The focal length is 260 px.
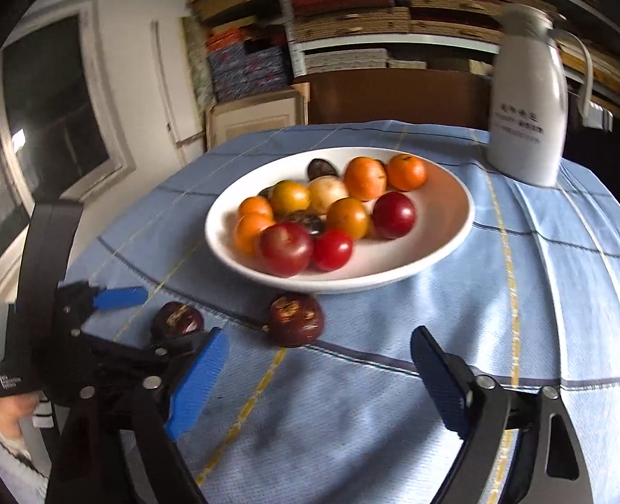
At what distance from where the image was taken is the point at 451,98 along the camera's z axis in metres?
0.836

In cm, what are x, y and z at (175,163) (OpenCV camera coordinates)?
(-77.5, -51.4, 127.4)

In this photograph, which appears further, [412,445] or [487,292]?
[487,292]

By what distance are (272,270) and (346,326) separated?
2.49 inches

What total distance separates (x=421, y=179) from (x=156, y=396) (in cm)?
28.8

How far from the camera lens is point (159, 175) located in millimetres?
1198

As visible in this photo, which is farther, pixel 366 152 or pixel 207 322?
pixel 366 152

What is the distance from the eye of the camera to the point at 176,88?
3.593 feet

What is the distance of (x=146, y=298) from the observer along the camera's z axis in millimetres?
217

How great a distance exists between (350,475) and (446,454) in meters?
0.051

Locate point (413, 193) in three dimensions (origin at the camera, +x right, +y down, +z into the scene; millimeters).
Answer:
(116, -66, 266)

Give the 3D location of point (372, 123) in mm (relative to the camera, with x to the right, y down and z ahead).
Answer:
(146, -310, 550)

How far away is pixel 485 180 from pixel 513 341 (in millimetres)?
258

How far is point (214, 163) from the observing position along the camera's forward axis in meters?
0.504

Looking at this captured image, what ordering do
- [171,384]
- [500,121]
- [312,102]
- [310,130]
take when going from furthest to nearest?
[312,102], [310,130], [500,121], [171,384]

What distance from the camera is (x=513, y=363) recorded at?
0.372 feet

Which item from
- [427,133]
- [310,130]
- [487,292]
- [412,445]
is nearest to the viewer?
[412,445]

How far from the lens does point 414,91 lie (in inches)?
35.30

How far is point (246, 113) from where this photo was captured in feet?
3.950

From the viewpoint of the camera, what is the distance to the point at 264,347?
0.163 m

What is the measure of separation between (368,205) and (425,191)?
69 millimetres

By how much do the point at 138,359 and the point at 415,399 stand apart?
0.512 ft

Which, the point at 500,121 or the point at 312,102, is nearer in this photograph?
the point at 500,121
